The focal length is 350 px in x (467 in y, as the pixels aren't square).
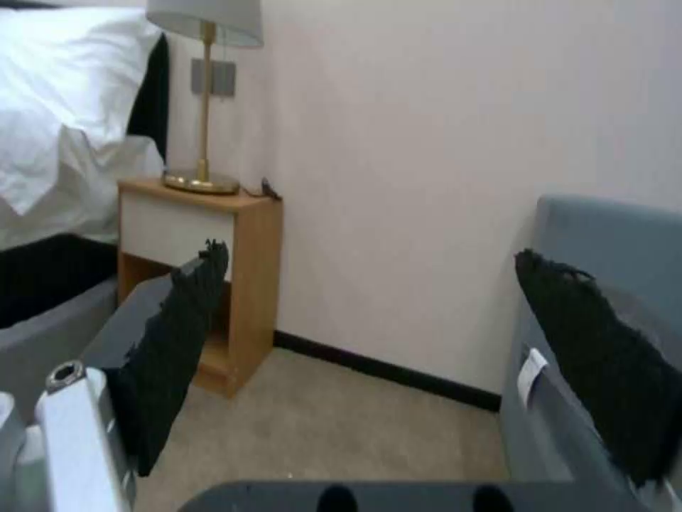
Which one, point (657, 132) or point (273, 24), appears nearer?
point (657, 132)

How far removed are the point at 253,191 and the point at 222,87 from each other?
12.82 inches

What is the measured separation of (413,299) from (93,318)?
0.974 metres

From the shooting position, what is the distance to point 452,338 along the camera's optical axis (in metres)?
1.161

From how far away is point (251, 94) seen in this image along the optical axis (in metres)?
1.237

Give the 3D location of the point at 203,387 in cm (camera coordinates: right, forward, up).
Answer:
(-41.7, 103.3, -29.4)

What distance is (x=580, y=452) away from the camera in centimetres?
55.7

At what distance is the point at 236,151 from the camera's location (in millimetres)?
1274

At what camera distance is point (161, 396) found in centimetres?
8.3

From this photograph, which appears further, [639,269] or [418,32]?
[418,32]

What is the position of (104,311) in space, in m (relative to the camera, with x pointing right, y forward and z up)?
(-0.702, 1.009, -0.121)

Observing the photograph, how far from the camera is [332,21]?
114.1cm

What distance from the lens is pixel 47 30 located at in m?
1.090

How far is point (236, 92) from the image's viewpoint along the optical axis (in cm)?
124.8

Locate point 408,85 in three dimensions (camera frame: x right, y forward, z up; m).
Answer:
(0.213, 1.107, 0.415)

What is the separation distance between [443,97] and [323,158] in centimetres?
42.1

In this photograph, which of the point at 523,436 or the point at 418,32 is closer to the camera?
the point at 523,436

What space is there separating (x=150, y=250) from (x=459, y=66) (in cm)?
101.8

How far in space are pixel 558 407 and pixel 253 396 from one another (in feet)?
2.584

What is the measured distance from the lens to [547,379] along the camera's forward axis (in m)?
0.712

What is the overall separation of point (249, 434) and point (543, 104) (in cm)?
110.0
